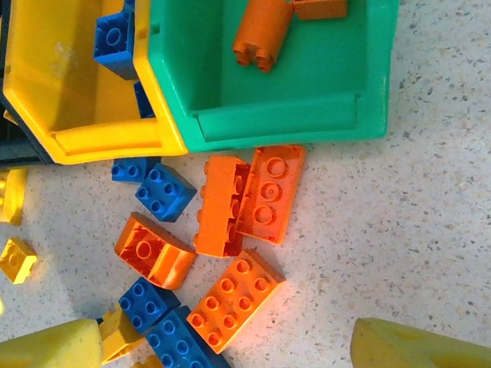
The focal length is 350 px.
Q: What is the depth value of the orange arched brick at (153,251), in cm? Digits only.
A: 24.7
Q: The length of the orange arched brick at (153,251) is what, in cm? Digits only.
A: 5.8
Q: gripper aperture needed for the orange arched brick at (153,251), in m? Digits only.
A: 0.036
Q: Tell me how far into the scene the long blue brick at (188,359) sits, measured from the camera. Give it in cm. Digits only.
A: 22.9
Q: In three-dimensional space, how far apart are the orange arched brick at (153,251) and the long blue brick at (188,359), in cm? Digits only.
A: 7.7
